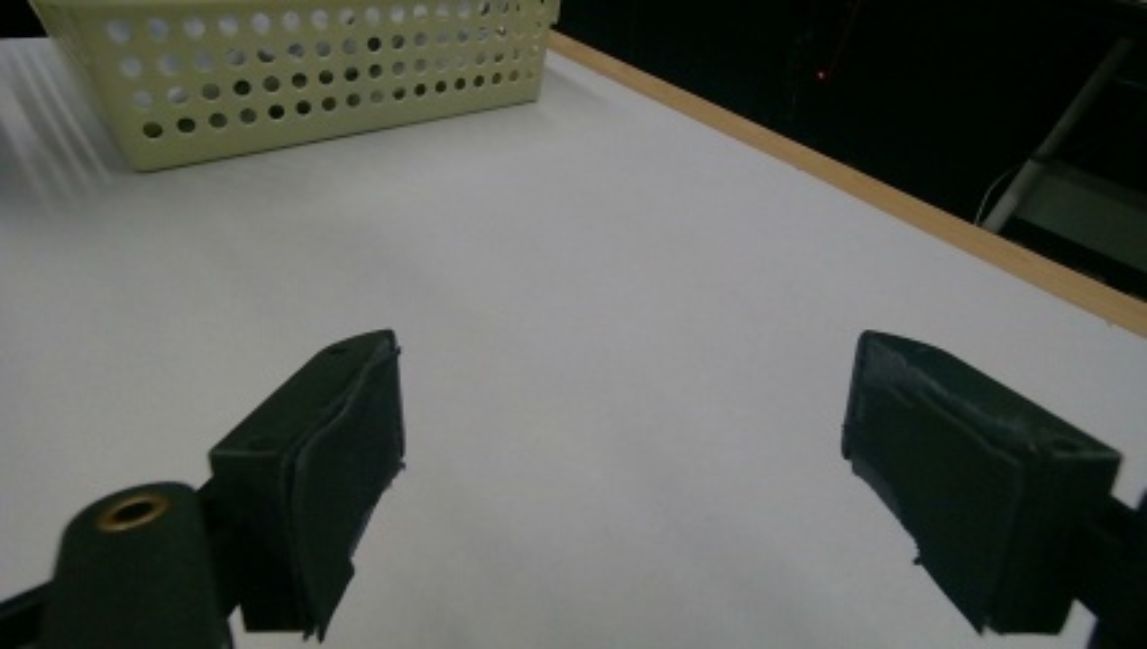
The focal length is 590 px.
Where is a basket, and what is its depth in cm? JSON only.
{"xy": [312, 77], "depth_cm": 32.6}
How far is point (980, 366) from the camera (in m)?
0.279
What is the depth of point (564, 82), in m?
0.486
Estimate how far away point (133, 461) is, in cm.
18.0
